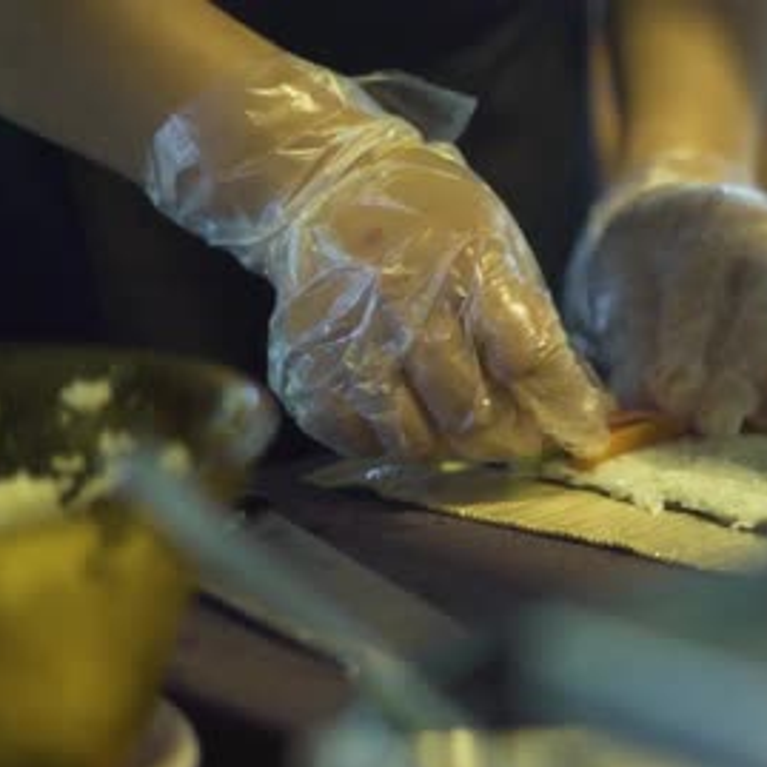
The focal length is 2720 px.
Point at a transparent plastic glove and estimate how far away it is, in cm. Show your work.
Position in the image: (377, 275)
Edges: (201, 98), (571, 451)
Size in pixels = sqrt((571 - 201)^2 + (451 - 98)^2) = 511 px
True size: about 18.7 cm
Depth = focal length * true size / size in pixels = 2720 * 18.7 / 511 = 99.5 cm
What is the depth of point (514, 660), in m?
0.665
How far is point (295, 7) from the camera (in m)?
1.149
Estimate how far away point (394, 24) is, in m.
1.178
